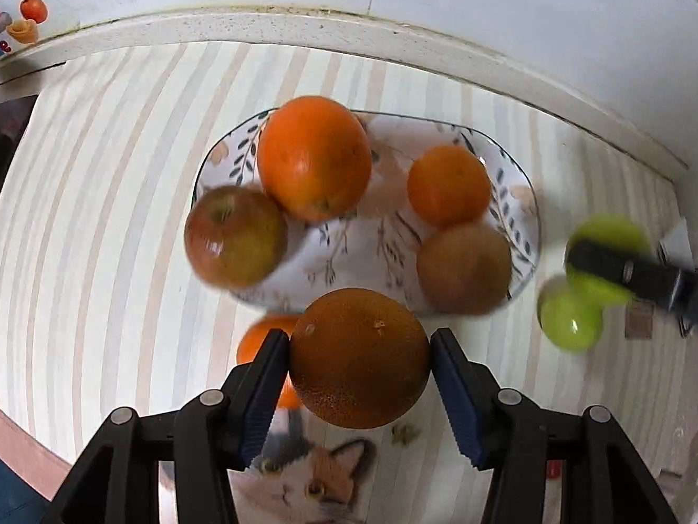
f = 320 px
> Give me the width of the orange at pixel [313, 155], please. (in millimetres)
71
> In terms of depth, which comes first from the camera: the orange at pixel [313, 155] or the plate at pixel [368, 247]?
orange
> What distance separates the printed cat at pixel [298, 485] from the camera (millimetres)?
203
